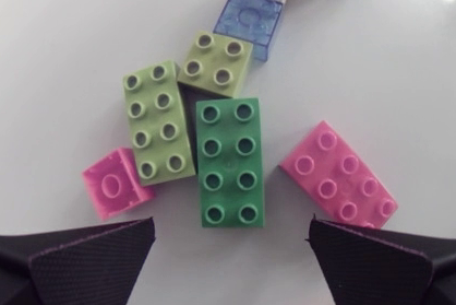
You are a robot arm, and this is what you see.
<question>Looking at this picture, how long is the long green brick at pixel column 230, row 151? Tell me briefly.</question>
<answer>Looks like 6.1 cm.</answer>
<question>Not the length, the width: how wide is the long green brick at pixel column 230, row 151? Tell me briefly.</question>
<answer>Best guess: 2.9 cm.</answer>
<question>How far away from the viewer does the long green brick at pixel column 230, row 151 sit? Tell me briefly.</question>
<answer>Approximately 11.6 cm.</answer>
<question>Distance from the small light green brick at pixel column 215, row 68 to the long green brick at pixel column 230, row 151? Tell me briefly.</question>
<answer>approx 4.2 cm</answer>
